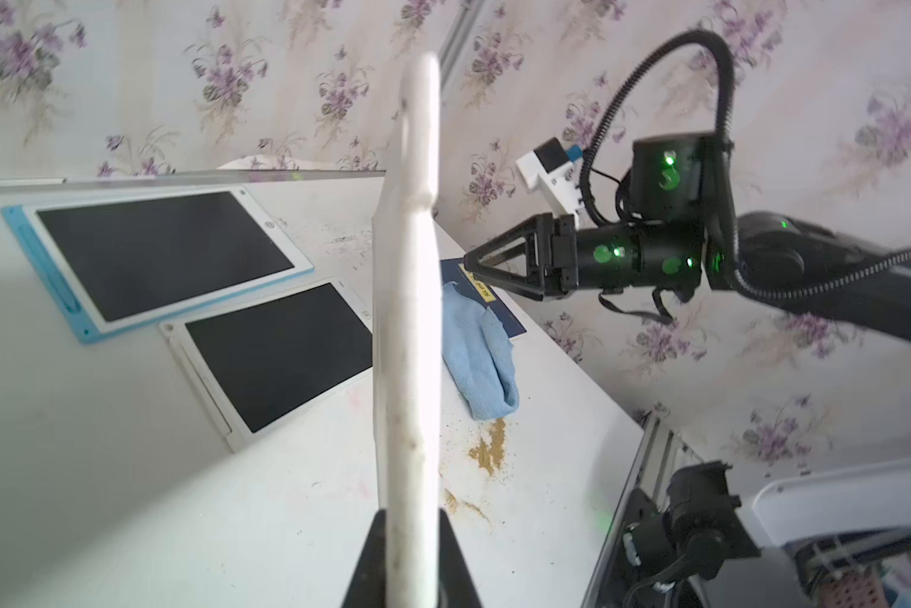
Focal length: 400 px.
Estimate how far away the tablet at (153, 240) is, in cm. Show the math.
Physical size ≈ 27.9 cm
Edges: (40, 277), (259, 206)
Size in the image = √((259 − 40)² + (277 − 206)²) = 230 px
Depth = focal length × physical size ÷ size in the image = 400 × 27.9 ÷ 230 = 48.5 cm
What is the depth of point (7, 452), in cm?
29.9
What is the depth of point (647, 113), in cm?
68.1
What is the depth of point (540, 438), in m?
0.58
